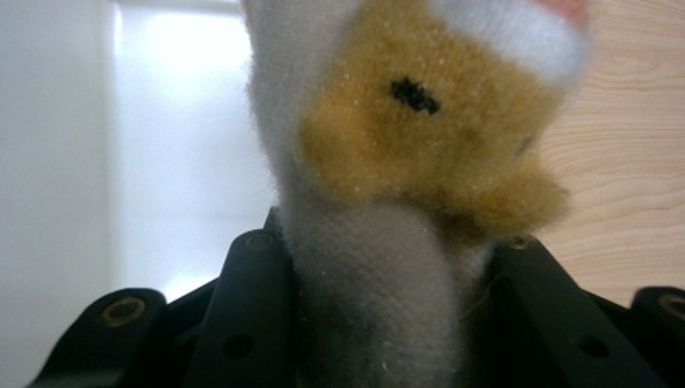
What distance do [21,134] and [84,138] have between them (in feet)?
0.104

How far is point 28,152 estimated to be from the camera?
0.674 feet

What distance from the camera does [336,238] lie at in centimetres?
6.5

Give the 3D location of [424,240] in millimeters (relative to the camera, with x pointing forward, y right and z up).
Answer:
(67, 15, -9)

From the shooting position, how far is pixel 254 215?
0.776 ft

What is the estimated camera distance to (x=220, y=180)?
23.1 centimetres

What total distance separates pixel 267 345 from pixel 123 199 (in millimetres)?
210

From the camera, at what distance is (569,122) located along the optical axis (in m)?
0.288

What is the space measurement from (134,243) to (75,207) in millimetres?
40

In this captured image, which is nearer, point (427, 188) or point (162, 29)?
point (427, 188)

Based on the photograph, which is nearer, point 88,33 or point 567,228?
point 88,33

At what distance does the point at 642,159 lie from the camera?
30.6 centimetres

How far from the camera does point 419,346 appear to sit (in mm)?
62

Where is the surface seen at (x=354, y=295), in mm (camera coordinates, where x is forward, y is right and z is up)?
(64, 2, -18)

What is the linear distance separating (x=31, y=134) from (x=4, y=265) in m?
0.078

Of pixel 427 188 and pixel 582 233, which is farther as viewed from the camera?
pixel 582 233

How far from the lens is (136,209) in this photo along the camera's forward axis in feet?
0.726

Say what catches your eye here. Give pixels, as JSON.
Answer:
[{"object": "plush toy", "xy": [420, 122]}]
